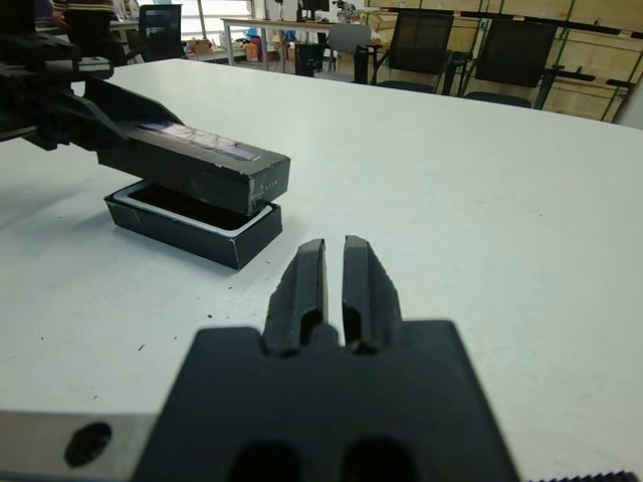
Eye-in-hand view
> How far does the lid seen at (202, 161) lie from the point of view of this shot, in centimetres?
17.2 cm
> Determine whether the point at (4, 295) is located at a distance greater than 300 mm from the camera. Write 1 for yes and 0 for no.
0
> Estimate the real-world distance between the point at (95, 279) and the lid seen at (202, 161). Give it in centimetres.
8.9 cm
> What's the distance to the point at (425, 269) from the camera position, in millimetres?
183 mm
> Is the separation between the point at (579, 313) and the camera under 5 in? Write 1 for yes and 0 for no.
0
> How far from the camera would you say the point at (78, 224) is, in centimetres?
20.4 cm
